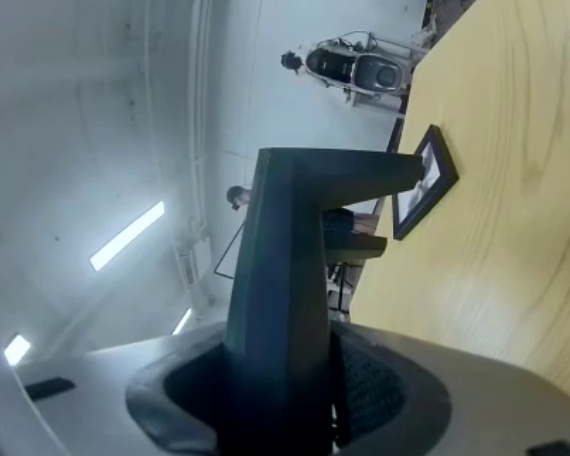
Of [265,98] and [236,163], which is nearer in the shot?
[265,98]

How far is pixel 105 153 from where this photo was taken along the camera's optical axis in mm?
2293

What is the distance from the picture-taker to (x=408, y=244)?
0.306 meters

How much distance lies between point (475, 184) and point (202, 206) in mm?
3952

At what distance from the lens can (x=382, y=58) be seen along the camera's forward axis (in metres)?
1.443

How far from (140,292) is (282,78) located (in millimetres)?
4188

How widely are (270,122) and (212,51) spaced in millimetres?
1374

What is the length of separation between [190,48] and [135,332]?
15.629 ft

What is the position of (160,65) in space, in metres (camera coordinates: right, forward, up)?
(-1.557, 2.030, 1.996)

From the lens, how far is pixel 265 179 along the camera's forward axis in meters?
0.113

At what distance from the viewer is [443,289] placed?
19.5cm

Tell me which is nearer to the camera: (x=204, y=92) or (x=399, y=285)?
(x=399, y=285)

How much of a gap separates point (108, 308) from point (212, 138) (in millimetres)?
3236

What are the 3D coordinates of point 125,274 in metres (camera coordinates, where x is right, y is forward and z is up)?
(-2.589, 2.977, -0.764)

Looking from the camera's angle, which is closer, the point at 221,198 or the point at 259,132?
the point at 259,132

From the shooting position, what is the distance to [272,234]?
10.0cm

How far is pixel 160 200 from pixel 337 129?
2595 mm

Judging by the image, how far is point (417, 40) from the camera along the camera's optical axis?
63.85 inches

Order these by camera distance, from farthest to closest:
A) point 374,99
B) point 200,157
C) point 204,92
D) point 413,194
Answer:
point 200,157
point 204,92
point 374,99
point 413,194

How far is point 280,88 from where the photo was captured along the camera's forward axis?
8.431ft

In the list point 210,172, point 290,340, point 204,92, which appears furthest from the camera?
point 210,172

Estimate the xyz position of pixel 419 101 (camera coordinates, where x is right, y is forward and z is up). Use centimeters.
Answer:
(26.3, 33.6, 24.6)

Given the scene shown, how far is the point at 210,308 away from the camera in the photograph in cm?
502.1
